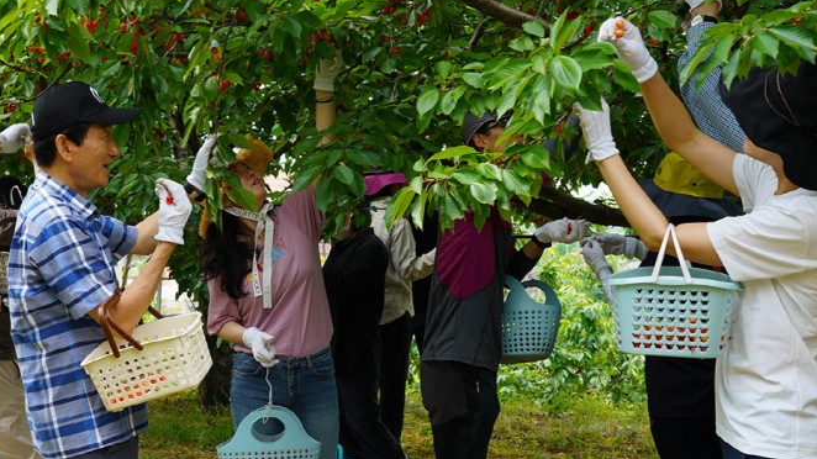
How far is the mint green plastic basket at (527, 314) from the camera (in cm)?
402.0
